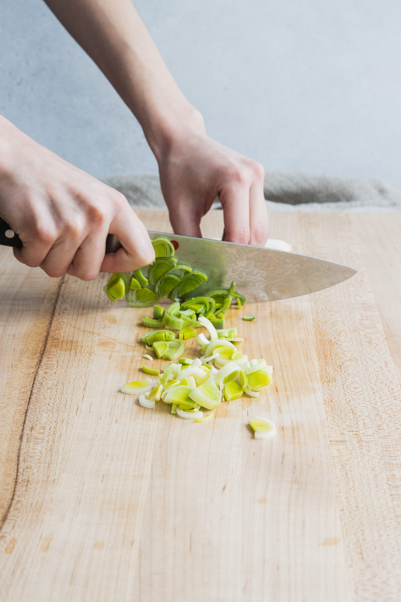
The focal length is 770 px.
Depth ordering question: the point at column 177, row 460 in front of the shiny steel blade at column 255, row 269 relative to the camera? yes
Tell me if the point at column 318, row 430 is beyond 80 cm from the camera. no
Quick sanity check: the point at column 35, row 382 more than 77 cm out from the camera? no
please estimate depth for the point at column 208, row 435 55.4 cm
